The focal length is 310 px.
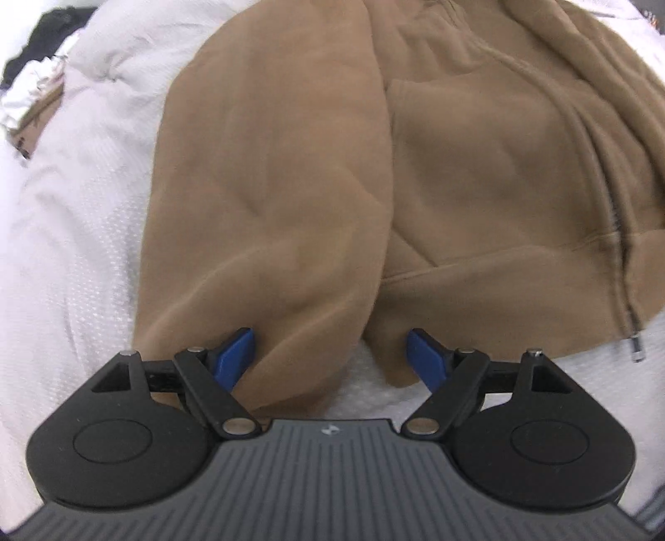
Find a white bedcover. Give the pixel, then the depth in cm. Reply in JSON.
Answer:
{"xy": [70, 249], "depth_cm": 19.8}

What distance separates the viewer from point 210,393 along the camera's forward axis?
7.1cm

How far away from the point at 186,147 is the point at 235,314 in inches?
4.35

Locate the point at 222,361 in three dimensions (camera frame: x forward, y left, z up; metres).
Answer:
(0.098, 0.039, -0.034)

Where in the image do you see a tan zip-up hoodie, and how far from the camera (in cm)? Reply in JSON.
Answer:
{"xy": [478, 175], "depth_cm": 18.2}

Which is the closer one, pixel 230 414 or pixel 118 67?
pixel 230 414

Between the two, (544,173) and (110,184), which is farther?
(110,184)

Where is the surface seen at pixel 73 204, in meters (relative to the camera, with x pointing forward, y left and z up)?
(0.220, 0.258, 0.057)

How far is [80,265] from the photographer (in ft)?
0.626

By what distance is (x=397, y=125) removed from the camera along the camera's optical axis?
0.614 ft

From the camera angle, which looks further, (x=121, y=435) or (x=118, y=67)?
(x=118, y=67)

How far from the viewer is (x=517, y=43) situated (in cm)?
24.1

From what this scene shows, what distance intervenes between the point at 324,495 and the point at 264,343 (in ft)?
0.304

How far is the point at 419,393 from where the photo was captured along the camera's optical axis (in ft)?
0.487

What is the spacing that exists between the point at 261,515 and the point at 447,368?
0.078 meters

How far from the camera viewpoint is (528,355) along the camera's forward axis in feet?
0.284

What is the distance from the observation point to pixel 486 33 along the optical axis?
25.3 centimetres

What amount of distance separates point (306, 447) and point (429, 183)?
0.168 m

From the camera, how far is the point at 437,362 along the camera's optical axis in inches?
4.05
